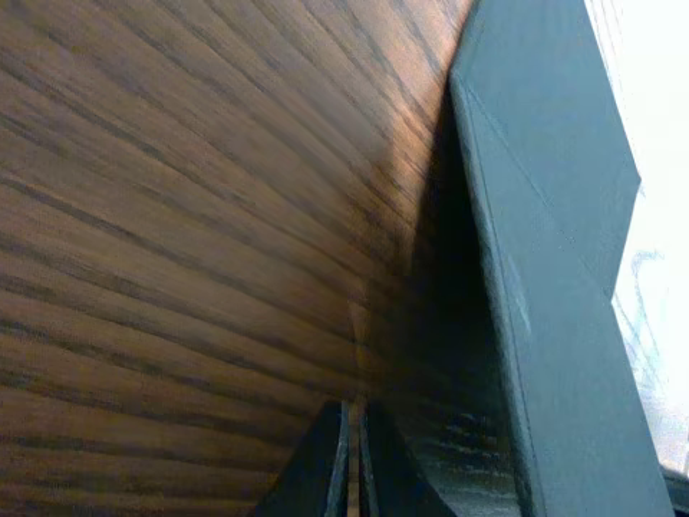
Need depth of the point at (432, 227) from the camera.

0.13 meters

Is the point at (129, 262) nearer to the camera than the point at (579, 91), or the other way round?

the point at (129, 262)

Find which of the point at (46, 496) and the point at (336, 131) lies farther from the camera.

the point at (336, 131)

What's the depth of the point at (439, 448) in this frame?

0.15 meters

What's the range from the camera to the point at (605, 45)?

0.21 meters

